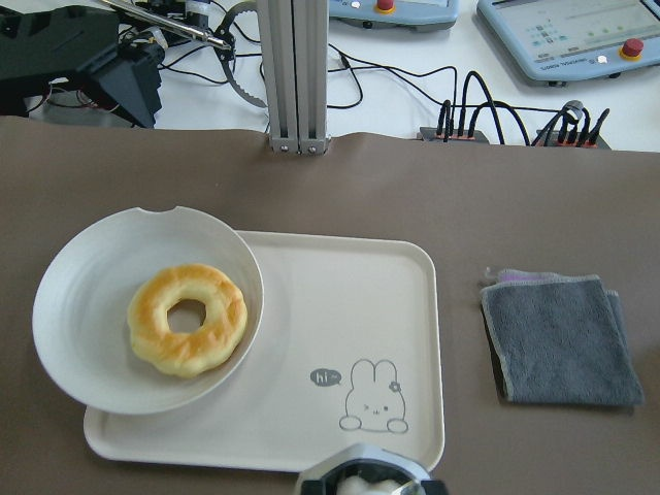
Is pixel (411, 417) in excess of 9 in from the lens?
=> Yes.
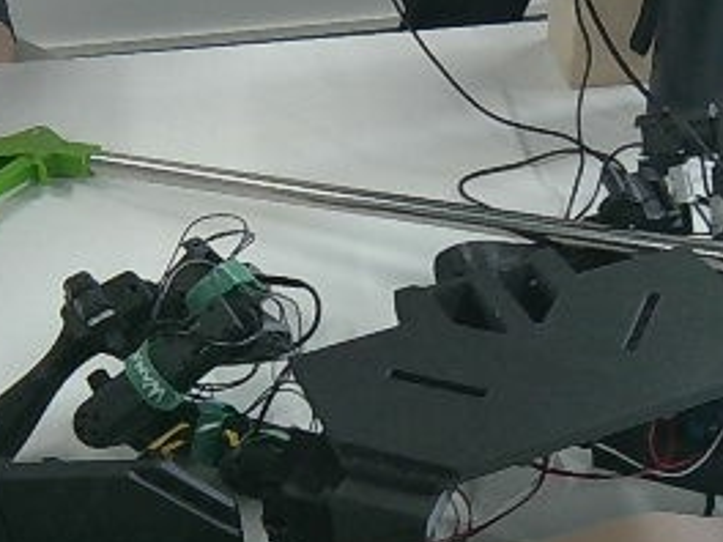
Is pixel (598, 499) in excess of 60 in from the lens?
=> No.
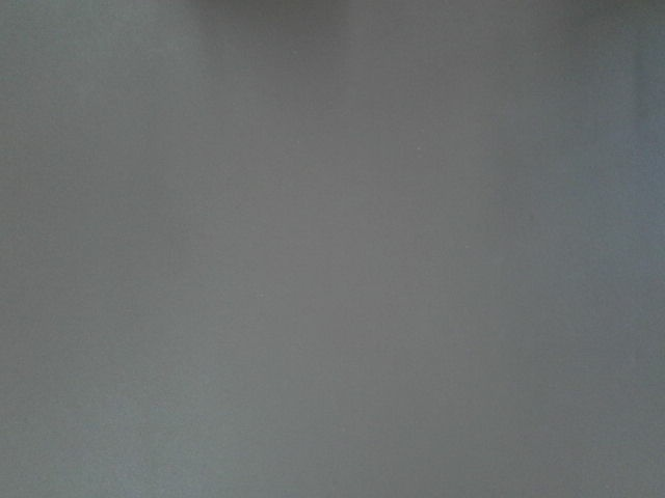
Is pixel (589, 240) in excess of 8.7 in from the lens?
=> Yes.
